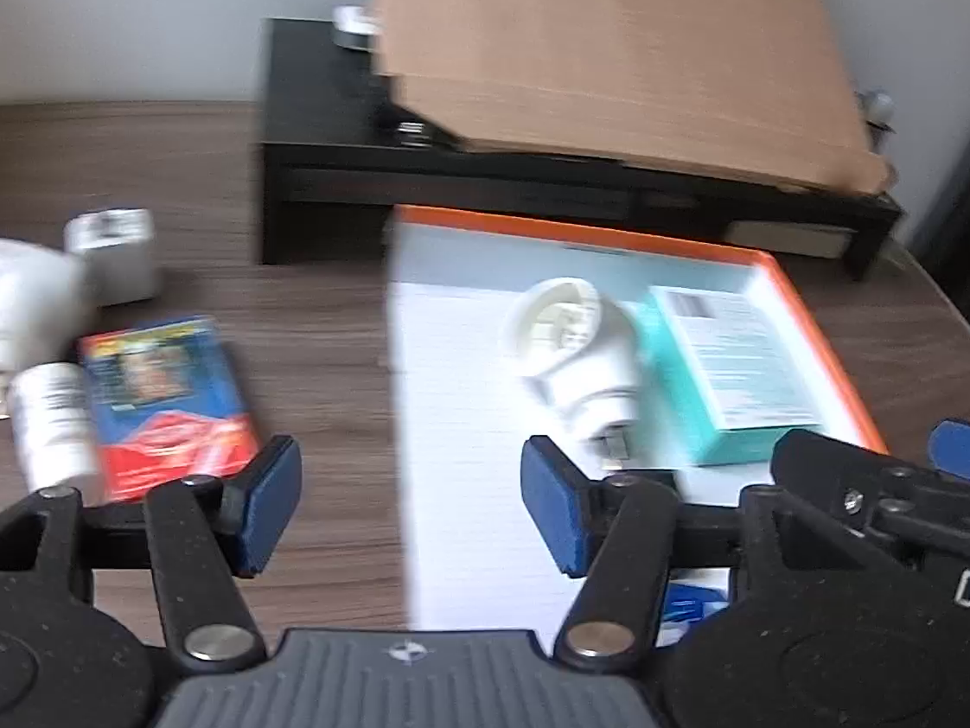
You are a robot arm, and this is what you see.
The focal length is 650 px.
Horizontally in the photo, is the path from the white plug-in holder located at x=571, y=338 to the teal carton located at x=724, y=373 to the right or to the left?
Answer: right
Is the white plug-in holder located at x=571, y=338 broader than 3 cm?
Answer: yes
